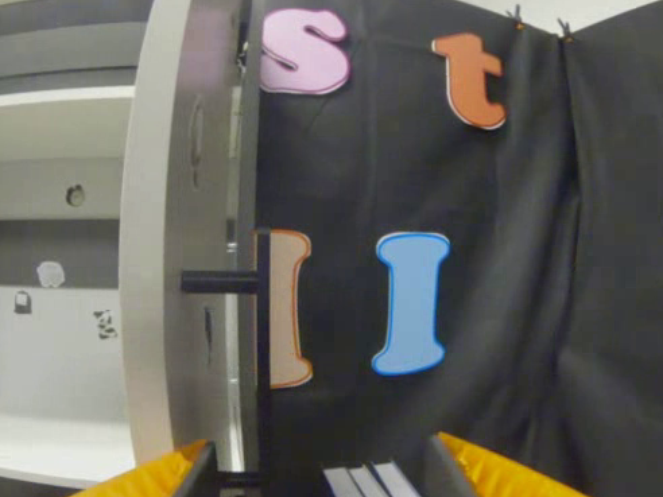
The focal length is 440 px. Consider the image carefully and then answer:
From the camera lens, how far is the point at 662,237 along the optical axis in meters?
0.70

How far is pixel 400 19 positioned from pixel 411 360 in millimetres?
847

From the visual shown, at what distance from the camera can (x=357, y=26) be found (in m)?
0.81

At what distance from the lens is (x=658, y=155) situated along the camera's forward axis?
0.71 m

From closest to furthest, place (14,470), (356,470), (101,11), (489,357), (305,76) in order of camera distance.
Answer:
(14,470)
(101,11)
(356,470)
(305,76)
(489,357)

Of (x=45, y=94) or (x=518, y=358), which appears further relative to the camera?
(x=518, y=358)

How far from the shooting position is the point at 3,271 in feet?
1.82

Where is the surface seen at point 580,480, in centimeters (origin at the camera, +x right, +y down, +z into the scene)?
(60.4, 61.4, 76.3)

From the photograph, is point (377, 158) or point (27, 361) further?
point (377, 158)

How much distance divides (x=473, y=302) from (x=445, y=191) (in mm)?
270

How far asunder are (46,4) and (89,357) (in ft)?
1.98

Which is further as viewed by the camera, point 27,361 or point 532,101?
point 532,101

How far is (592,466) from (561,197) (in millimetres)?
727

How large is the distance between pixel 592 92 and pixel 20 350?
4.486 ft

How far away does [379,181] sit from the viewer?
81.7cm

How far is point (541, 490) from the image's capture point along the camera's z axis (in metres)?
0.09

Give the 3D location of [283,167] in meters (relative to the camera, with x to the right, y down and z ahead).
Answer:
(-0.086, -0.167, 0.768)

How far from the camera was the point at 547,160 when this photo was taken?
35.58 inches

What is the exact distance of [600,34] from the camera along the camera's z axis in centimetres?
82.1

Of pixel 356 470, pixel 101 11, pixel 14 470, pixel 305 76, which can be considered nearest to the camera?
pixel 14 470

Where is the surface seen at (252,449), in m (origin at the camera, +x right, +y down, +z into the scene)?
(-0.078, 0.229, 0.387)

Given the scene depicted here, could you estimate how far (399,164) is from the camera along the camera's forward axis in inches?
32.62

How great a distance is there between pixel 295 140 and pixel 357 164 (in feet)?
0.42
